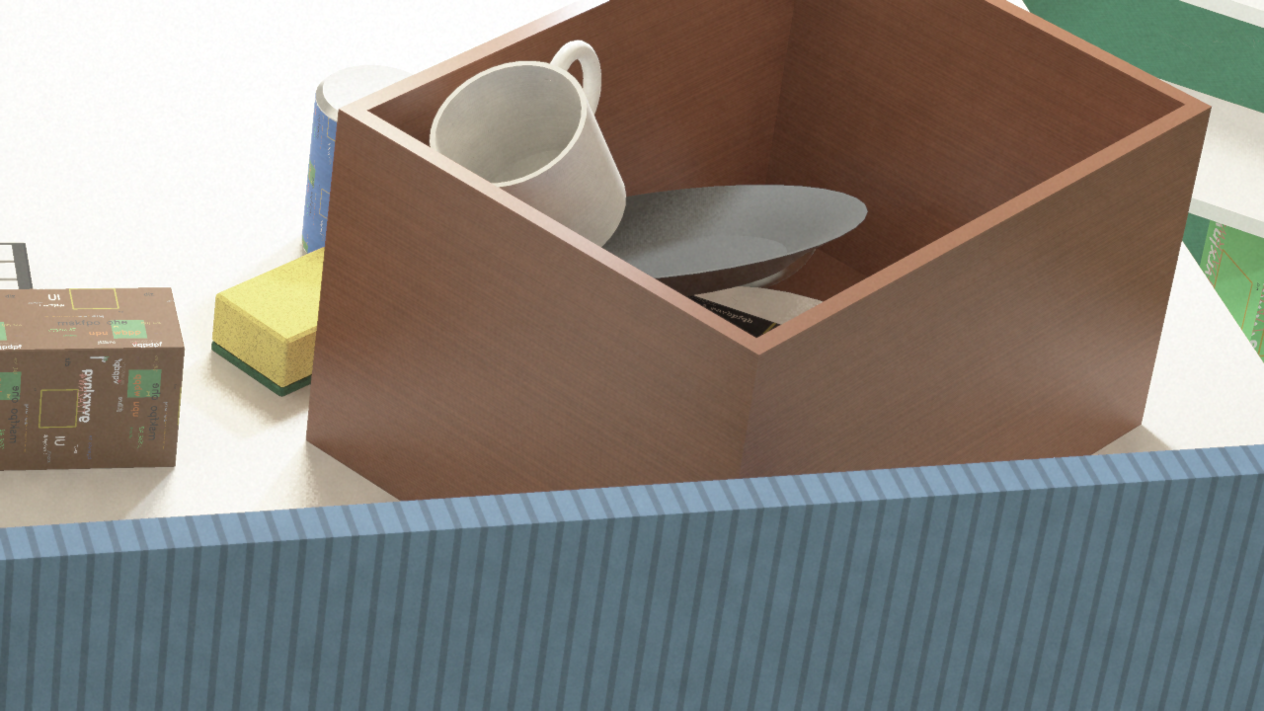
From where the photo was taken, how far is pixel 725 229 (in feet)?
8.627

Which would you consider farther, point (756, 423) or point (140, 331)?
point (140, 331)

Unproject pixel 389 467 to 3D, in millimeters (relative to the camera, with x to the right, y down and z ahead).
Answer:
(-135, 62, 2581)

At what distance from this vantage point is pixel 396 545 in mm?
1795

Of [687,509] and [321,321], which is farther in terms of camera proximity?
[321,321]

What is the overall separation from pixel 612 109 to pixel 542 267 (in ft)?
0.897

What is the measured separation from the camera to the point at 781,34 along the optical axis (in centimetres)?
279.5

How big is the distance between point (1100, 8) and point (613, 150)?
86.15 inches

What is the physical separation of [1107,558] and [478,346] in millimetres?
660

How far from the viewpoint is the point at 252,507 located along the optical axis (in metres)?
2.563

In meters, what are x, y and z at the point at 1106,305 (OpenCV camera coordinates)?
(0.269, -0.028, 2.630)

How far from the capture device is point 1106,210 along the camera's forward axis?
2.576 m

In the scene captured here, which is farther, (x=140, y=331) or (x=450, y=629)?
(x=140, y=331)

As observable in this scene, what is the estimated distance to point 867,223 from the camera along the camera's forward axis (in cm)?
281.5

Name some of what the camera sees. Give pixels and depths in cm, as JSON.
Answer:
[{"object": "mug", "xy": [538, 139], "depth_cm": 256.3}]

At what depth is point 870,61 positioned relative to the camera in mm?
2766

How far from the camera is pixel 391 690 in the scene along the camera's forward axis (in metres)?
1.837

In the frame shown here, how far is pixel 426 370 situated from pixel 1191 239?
2.047m
